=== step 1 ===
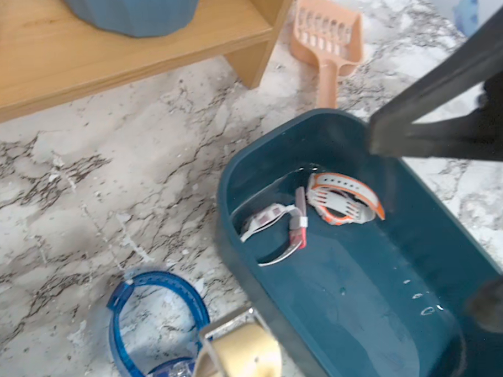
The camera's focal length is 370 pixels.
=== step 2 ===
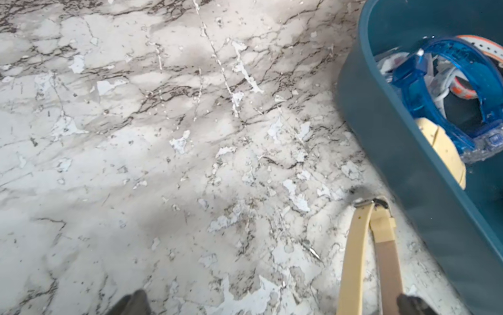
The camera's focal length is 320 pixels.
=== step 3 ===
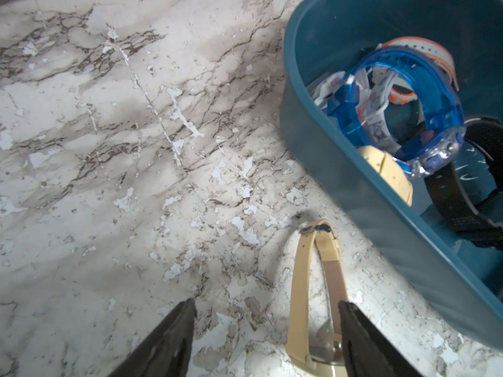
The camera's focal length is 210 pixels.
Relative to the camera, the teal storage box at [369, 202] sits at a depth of 107 mm.
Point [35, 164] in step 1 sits 283 mm from the camera.
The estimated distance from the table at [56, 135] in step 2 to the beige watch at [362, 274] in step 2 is 189 mm.
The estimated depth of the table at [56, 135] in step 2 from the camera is 197 mm.
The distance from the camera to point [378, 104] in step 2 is 176 mm.
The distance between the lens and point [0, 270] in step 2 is 173 mm.
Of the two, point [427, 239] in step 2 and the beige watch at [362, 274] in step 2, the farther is point [427, 239] in step 2.
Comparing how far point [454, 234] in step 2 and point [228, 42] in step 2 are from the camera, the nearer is point [454, 234] in step 2.
